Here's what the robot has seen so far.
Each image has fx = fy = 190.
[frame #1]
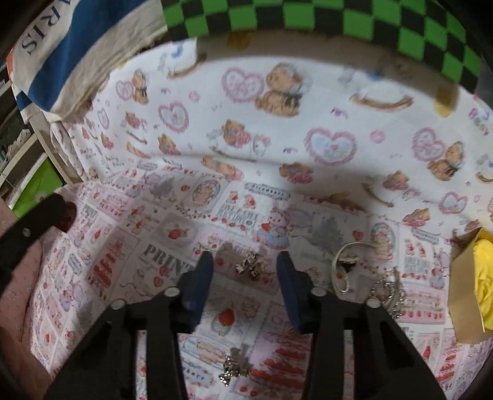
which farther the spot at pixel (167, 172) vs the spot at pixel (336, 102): spot at pixel (167, 172)
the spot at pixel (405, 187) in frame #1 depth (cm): 11
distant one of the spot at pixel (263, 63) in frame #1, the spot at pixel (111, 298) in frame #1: spot at pixel (111, 298) in frame #1
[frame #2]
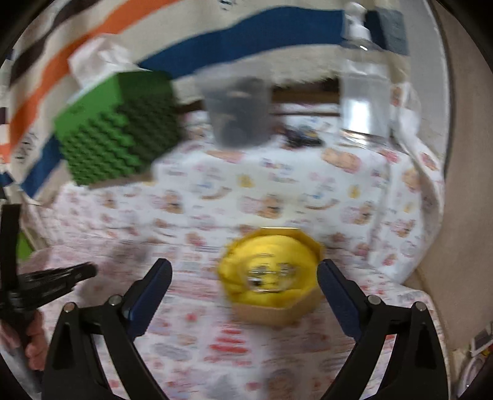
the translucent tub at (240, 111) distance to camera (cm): 19
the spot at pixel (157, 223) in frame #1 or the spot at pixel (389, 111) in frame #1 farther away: spot at pixel (157, 223) in frame #1
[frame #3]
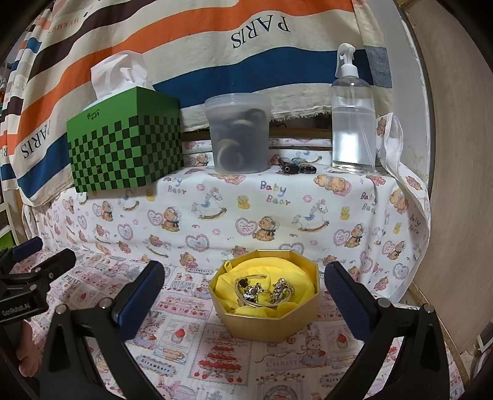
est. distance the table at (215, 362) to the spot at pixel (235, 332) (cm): 4
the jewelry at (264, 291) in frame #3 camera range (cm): 21
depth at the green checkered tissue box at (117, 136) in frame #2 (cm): 17
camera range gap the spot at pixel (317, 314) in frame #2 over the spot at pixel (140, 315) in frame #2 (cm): 11
